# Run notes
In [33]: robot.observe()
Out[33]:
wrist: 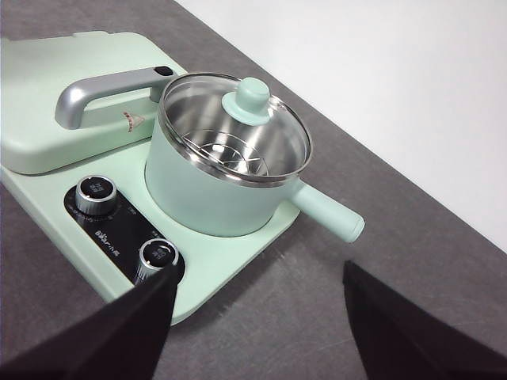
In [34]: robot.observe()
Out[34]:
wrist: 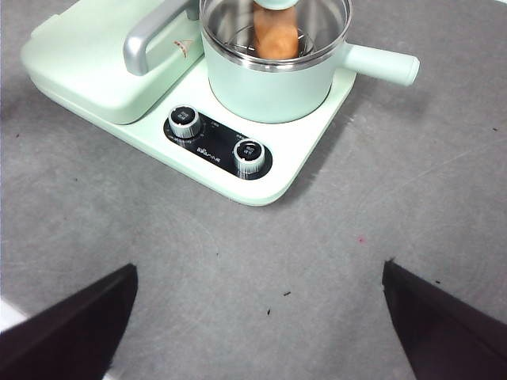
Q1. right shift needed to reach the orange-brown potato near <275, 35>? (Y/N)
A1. Y

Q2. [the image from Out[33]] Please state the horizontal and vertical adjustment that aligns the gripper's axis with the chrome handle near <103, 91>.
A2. Jog 147 mm left and 35 mm up.

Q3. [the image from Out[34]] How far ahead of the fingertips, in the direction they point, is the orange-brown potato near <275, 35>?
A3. Something like 305 mm.

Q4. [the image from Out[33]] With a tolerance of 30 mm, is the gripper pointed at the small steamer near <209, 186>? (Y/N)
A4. N

